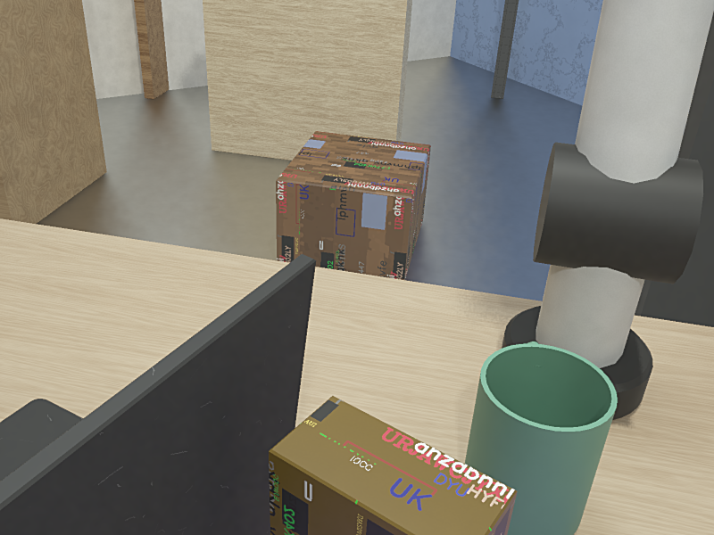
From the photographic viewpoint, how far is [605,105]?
44.5 cm

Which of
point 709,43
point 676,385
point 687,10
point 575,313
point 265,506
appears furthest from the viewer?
point 709,43

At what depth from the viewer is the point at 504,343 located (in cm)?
54.8

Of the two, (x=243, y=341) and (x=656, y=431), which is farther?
(x=656, y=431)

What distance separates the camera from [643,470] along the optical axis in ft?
1.570

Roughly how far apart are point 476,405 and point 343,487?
0.646ft

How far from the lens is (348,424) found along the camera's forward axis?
258 millimetres

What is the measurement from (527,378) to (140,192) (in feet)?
6.953

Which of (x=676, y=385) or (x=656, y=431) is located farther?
(x=676, y=385)

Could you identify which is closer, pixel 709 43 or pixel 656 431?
pixel 656 431

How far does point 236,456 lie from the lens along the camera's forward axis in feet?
1.045

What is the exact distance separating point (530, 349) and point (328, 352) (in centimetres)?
19.2

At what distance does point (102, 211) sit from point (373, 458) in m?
2.159

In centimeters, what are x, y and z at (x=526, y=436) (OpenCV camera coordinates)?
(9.1, 9.1, 37.8)

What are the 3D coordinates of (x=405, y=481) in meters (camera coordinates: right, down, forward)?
(0.016, 0.072, 0.236)

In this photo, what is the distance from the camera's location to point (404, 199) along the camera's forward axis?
181.1 cm

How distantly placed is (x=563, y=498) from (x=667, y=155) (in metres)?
0.223

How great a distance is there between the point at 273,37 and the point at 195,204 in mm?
658

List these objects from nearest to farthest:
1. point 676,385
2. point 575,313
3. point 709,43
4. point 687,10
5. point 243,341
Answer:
point 243,341, point 687,10, point 575,313, point 676,385, point 709,43

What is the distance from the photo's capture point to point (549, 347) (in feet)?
1.423

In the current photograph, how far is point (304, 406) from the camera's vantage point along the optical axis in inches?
20.38

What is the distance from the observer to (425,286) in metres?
0.669

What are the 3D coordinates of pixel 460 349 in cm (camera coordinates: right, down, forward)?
(8.6, 6.9, 58.6)
